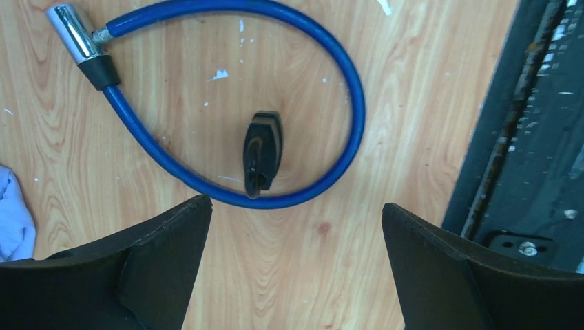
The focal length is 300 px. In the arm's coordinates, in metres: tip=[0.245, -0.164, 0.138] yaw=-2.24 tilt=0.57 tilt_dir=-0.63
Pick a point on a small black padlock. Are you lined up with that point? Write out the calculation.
Small black padlock: pixel (264, 137)
Spot straight below the gripper: (301, 146)
Error right in the image ~ -0.025 m
Error up in the image ~ 0.020 m
Image right, in the arm's axes = (cos(yaw), sin(yaw)) = (cos(-2.24), sin(-2.24)) = (-0.620, -0.784)
Image up, in the arm's axes = (-sin(yaw), cos(yaw)) = (0.784, -0.620)
Move = error right * image right + error up * image up = -0.025 * (-0.620, -0.784) + 0.020 * (0.784, -0.620) = (0.031, 0.007) m
Goal = tip + move = (0.245, -0.164) + (0.031, 0.007) = (0.276, -0.157) m
Distance to move = sqrt(0.031**2 + 0.007**2) = 0.032 m
Lined up (within 0.02 m)? 0.032 >= 0.02, so no
